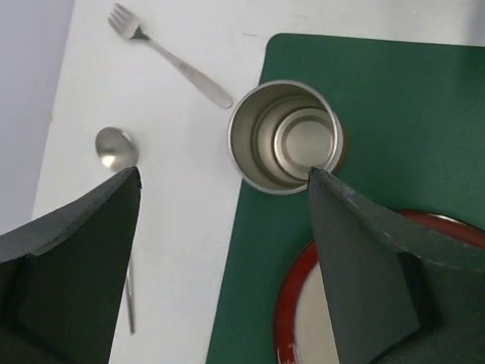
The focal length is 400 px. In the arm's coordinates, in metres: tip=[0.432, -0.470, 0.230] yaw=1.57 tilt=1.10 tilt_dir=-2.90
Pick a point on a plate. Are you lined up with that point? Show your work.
Plate: at (305, 346)
Where the gripper would land, going straight down: (333, 185)
Gap right in the picture ≈ -0.025 m
Gap up in the picture ≈ -0.128 m
Picture right, in the arm's axes = (cos(yaw), sin(yaw)) = (cos(1.57), sin(1.57)) = (0.001, 1.000)
Picture up, in the arm's axes = (-sin(yaw), cos(yaw)) = (-1.000, 0.001)
Move = gap right × picture right + gap up × picture up = -0.025 × (0.001, 1.000) + (-0.128) × (-1.000, 0.001) = (0.128, -0.025) m
Target = tip + move = (0.432, -0.470) + (0.128, -0.025) = (0.560, -0.495) m
Length of the move = √(0.128² + (-0.025)²) = 0.130 m
Lined up (within 0.02 m)? 0.130 ≥ 0.02, so no
